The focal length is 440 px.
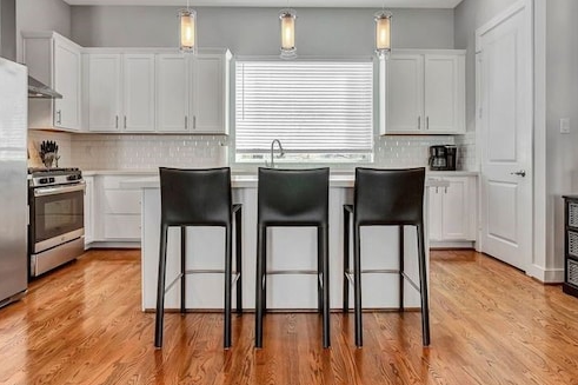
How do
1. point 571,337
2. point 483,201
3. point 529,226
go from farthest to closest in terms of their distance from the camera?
point 483,201 > point 529,226 > point 571,337

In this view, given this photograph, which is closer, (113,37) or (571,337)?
(571,337)

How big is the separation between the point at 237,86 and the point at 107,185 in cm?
193

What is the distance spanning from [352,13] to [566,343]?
4307 millimetres

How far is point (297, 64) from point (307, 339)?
150 inches

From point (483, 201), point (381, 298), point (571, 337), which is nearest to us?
point (571, 337)

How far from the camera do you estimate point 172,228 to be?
292 centimetres

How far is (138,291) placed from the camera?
348 cm

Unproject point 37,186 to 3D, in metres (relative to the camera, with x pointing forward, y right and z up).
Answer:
(3.81, -2.16, 0.05)

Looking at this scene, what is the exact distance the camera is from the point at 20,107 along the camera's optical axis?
10.3ft

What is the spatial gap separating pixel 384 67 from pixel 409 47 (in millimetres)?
547

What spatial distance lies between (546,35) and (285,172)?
2.64 m

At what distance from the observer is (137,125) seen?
5.15m

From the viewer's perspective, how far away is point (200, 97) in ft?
16.7

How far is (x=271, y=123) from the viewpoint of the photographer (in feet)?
18.1

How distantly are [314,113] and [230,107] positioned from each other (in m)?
1.07

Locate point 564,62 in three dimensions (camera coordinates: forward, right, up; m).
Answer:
(3.48, 2.23, 1.05)

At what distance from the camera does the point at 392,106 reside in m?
5.16

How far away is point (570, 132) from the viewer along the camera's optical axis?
350 centimetres

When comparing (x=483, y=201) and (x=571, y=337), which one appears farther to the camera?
(x=483, y=201)

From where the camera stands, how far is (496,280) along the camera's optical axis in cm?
369

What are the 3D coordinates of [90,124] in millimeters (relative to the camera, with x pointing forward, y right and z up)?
(5147, -2320, 802)
